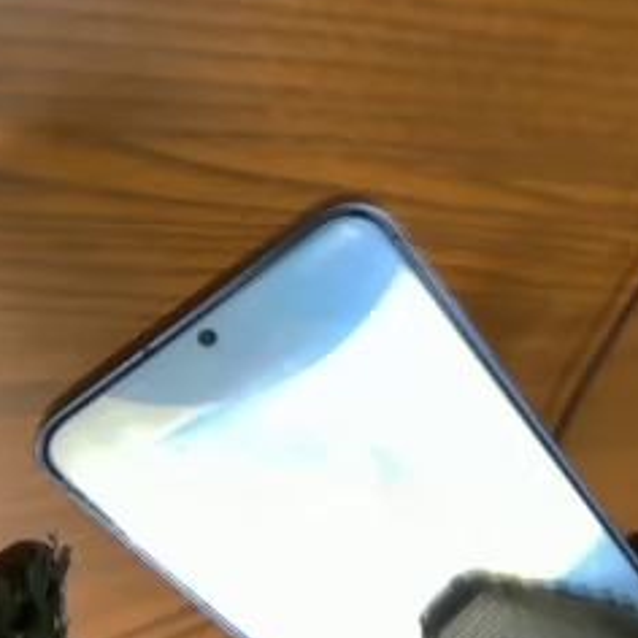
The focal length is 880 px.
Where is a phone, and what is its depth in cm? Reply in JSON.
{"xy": [309, 452], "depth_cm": 16.2}
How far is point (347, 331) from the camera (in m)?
0.15
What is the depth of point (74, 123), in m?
0.23
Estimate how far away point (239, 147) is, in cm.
25.8
